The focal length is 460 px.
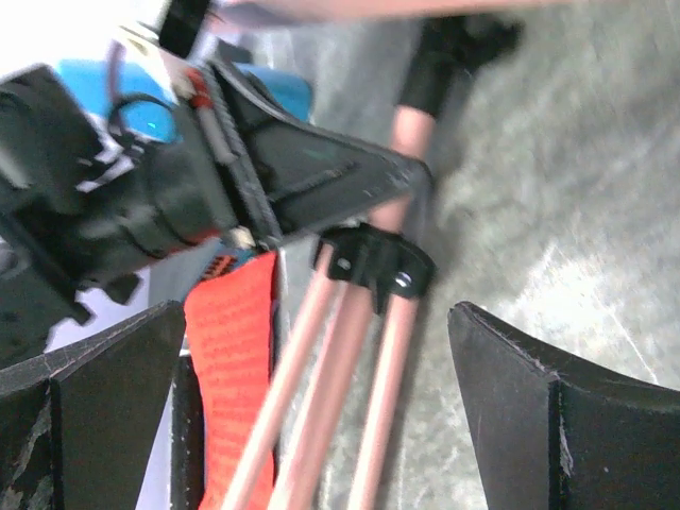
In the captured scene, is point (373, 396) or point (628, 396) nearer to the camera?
point (628, 396)

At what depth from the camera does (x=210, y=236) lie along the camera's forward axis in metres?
0.25

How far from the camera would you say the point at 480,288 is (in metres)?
0.22

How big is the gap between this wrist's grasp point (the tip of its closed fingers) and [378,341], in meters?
0.14

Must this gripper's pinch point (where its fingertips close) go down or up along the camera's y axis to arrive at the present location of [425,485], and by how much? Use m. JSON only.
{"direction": "down", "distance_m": 0.098}

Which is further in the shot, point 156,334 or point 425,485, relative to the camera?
point 425,485

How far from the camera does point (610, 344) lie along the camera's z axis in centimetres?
16.2

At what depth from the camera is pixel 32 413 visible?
0.07 meters

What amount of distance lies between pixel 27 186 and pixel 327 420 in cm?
18.7

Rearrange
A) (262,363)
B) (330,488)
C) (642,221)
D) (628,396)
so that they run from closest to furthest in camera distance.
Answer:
(628,396)
(642,221)
(330,488)
(262,363)

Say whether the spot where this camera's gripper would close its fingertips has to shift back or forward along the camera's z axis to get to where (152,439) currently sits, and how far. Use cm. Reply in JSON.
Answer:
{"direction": "back", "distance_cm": 2.6}

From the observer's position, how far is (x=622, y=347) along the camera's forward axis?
159mm

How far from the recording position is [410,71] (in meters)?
0.23

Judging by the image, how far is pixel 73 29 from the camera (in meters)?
0.58

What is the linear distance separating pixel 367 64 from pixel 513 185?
0.18 meters

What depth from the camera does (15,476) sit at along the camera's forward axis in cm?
7.1

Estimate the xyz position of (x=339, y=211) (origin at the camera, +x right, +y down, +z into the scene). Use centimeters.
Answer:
(0.0, -2.1, 23.0)

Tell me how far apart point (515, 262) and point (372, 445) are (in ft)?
0.42

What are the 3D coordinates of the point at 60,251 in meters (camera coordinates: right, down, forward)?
(-0.151, -0.002, 0.246)

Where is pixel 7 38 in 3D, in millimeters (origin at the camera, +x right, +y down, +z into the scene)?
(-434, -283, 589)

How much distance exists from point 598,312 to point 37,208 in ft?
0.86

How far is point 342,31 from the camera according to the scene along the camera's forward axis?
1.238ft

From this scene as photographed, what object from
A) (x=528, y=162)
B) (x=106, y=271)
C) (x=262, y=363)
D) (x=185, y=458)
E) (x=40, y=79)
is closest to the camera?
(x=528, y=162)

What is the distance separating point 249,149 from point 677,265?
0.18m

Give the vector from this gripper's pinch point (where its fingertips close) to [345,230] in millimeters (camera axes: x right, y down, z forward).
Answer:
(11, -31, 87)

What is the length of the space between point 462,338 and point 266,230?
4.78 inches

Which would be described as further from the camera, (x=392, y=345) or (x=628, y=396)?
(x=392, y=345)
